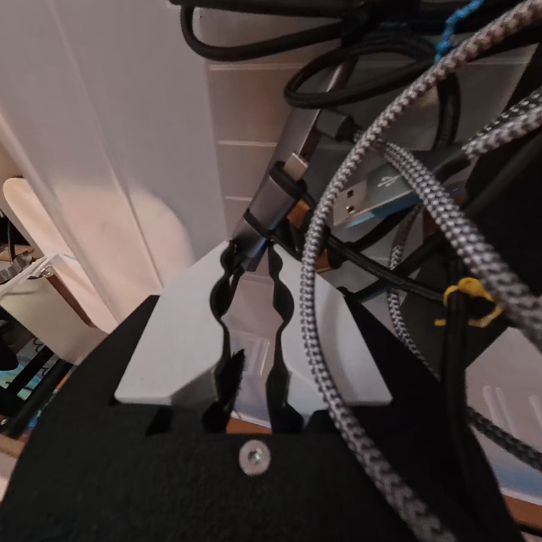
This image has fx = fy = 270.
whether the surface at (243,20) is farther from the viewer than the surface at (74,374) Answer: yes
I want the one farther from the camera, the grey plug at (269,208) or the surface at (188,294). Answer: the grey plug at (269,208)
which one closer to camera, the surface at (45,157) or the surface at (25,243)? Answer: the surface at (45,157)
